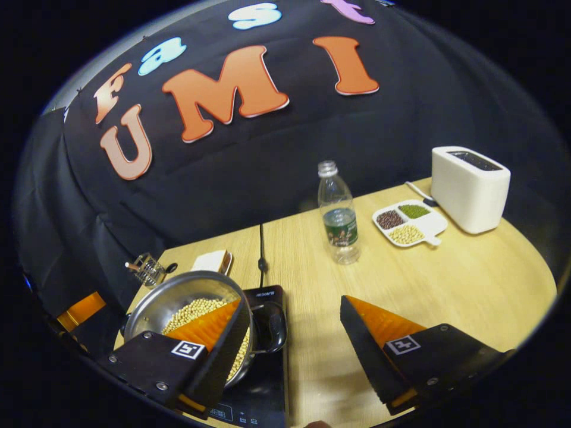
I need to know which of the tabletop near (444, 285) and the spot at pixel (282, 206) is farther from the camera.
the spot at pixel (282, 206)
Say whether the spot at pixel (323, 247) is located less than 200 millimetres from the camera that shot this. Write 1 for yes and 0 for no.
0
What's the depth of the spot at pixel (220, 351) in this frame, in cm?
7.2 centimetres
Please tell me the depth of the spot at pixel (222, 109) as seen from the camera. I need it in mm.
450 millimetres
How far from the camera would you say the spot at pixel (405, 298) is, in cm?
23.0 centimetres
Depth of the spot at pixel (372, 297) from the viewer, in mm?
259 millimetres
